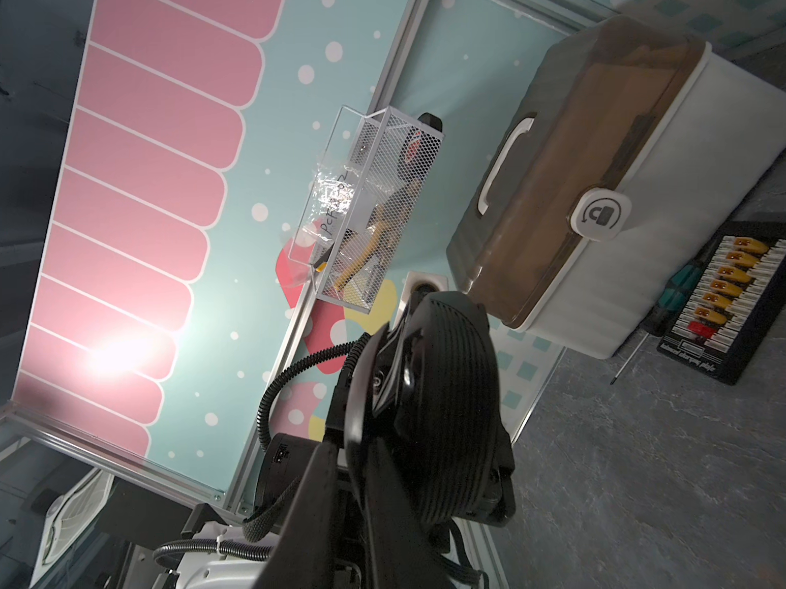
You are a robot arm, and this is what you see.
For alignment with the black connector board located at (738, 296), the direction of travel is right.
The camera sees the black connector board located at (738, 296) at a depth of 32.0 cm.
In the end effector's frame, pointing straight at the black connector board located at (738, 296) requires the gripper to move down.
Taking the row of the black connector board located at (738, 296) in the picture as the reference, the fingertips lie below it.
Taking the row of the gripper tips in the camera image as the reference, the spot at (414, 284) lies above it.
